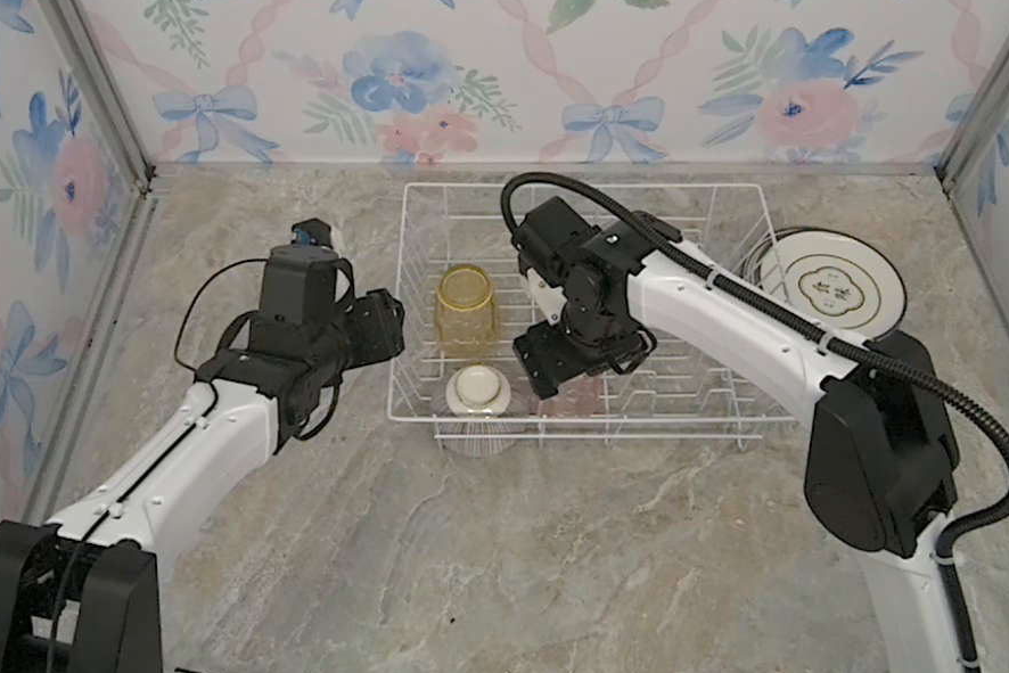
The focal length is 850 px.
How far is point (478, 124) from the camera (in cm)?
121.3
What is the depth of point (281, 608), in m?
0.85
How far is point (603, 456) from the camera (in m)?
0.95
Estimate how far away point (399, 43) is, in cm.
110.4
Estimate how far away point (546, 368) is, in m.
0.83
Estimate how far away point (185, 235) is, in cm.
115.9
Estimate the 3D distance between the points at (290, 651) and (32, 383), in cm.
44.7
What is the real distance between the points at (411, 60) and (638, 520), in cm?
64.4
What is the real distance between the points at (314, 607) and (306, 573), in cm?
3.7
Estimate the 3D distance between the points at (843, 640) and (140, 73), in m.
1.07
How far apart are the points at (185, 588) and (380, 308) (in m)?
0.36
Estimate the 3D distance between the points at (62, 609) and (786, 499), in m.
0.72
